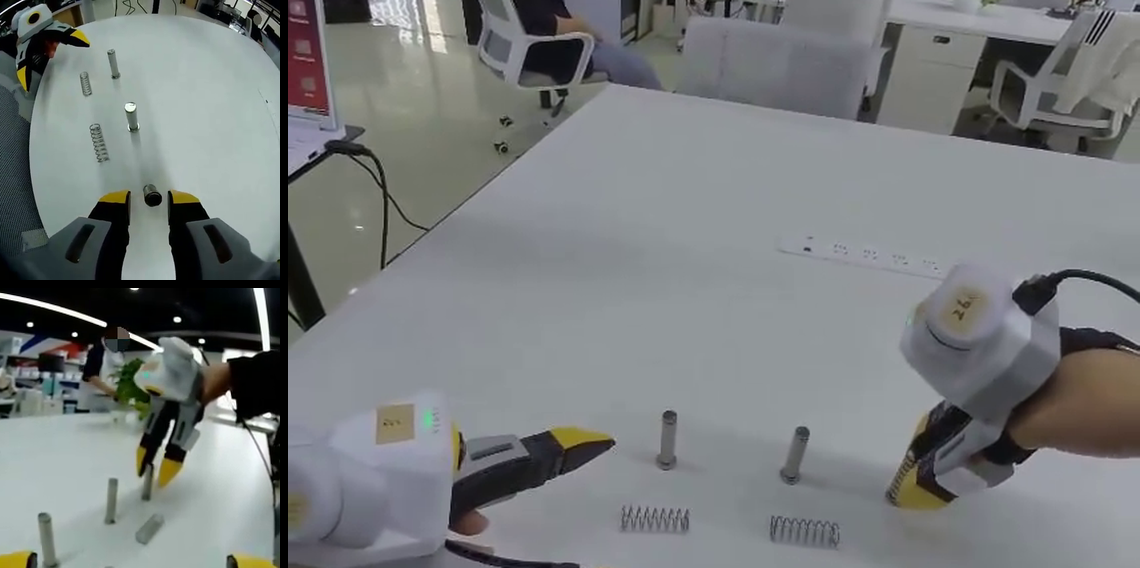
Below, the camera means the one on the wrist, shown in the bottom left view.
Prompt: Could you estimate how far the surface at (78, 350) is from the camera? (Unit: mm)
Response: It's about 5449 millimeters away.

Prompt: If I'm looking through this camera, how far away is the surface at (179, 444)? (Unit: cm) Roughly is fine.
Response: Roughly 29 centimeters from the viewpoint.

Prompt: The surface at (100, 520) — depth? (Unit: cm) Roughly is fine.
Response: Roughly 26 centimeters.

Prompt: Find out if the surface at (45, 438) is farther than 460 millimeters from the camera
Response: yes

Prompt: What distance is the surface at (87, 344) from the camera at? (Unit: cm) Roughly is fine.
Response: Looks like 553 centimeters.

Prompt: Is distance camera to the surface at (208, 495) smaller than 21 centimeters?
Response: no

